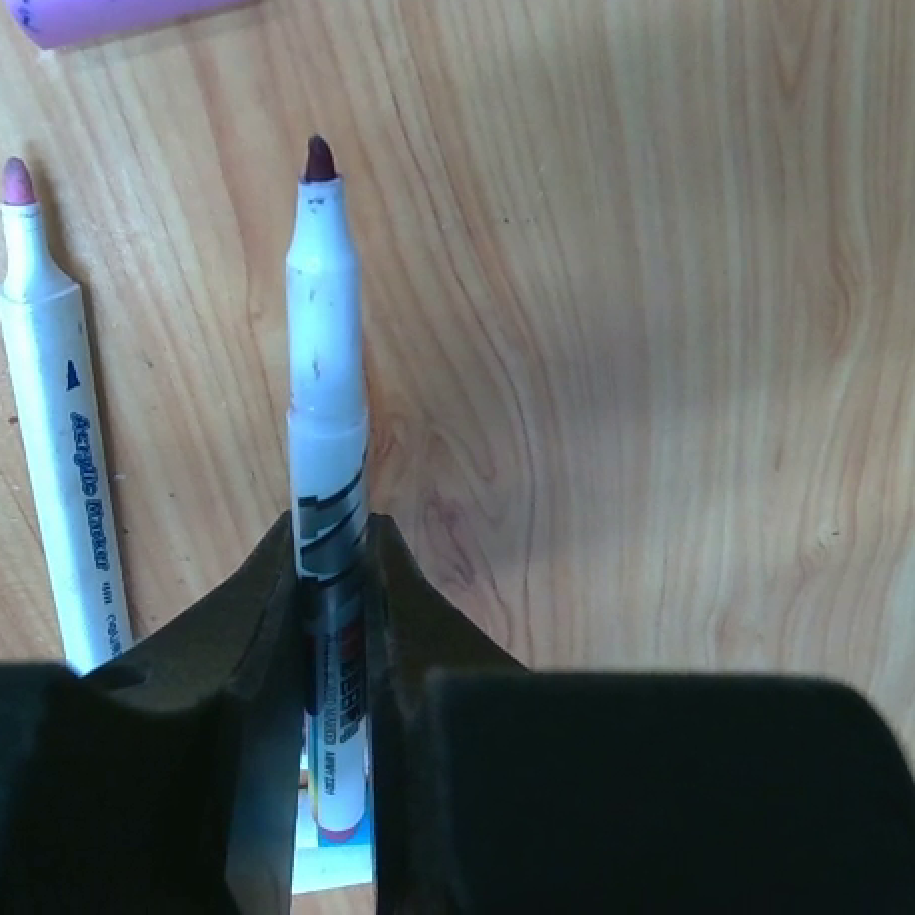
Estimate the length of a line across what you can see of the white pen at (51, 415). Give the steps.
True size ~ 1.3 cm
Edges: (18, 421), (97, 407)
Apparent size = sqrt((97 - 18)**2 + (421 - 407)**2) = 80 px
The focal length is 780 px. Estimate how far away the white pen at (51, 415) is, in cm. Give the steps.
Depth = focal length * true size / apparent size = 780 * 1.3 / 80 = 12.7 cm
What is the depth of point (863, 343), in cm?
14.5
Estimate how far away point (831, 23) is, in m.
0.12
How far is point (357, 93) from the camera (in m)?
0.12
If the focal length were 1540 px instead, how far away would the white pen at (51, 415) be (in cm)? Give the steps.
Depth = focal length * true size / apparent size = 1540 * 1.3 / 80 = 25.0 cm
